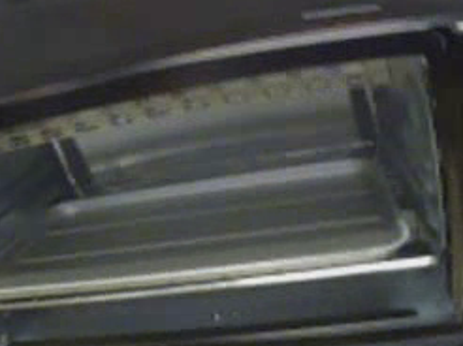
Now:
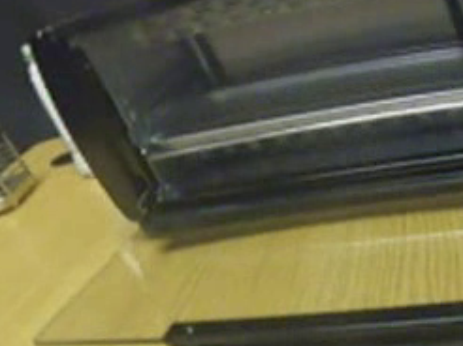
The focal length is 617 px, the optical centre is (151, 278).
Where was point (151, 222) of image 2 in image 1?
out of view
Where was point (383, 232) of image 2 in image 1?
out of view
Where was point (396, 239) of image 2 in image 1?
out of view
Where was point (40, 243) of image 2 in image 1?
out of view
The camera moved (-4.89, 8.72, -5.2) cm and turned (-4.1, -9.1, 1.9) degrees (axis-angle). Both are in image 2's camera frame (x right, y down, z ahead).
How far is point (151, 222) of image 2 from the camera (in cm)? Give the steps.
In image 1: out of view, so can't triangulate
Depth: about 43.8 cm
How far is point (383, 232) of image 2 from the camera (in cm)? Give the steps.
In image 1: out of view, so can't triangulate
Depth: about 35.7 cm
